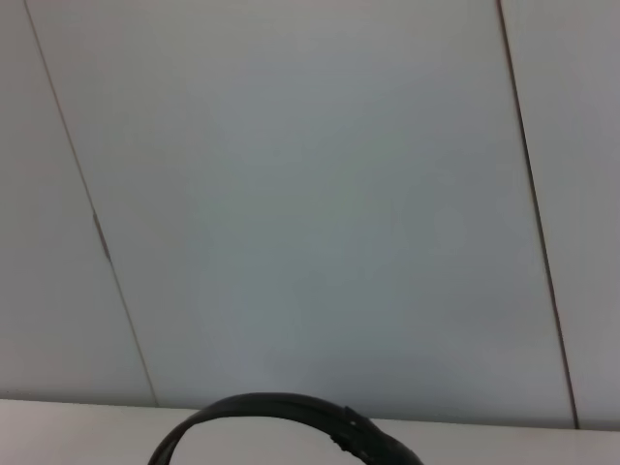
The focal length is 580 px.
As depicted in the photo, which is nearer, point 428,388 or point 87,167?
point 428,388

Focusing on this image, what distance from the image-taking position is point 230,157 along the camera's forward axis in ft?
1.56

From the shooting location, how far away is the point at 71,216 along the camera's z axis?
580 mm

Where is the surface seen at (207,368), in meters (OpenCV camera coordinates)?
(-0.104, 0.129, 0.563)

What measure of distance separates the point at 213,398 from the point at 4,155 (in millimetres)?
321

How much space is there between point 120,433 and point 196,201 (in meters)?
0.23

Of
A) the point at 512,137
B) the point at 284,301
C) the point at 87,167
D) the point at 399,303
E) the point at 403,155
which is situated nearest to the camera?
the point at 512,137

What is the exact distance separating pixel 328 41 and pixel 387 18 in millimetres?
45

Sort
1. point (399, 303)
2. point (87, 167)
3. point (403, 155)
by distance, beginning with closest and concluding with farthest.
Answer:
1. point (403, 155)
2. point (399, 303)
3. point (87, 167)

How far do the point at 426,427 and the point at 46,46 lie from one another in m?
0.46

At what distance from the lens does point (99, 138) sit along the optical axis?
0.53m

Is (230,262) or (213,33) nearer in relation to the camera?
(213,33)

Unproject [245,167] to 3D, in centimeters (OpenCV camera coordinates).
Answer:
(-5.7, -5.4, 47.3)

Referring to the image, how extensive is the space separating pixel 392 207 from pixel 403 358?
0.12 m

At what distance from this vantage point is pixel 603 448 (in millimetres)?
382

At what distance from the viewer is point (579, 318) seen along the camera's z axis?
392mm

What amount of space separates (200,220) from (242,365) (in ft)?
0.46

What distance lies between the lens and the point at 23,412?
0.67 metres

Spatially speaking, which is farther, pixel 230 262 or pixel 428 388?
pixel 230 262

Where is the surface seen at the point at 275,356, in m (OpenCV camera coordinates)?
(-0.036, 0.110, 0.522)

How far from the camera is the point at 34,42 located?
531mm

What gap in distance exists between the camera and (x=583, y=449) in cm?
38.6

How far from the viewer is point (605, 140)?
13.88 inches
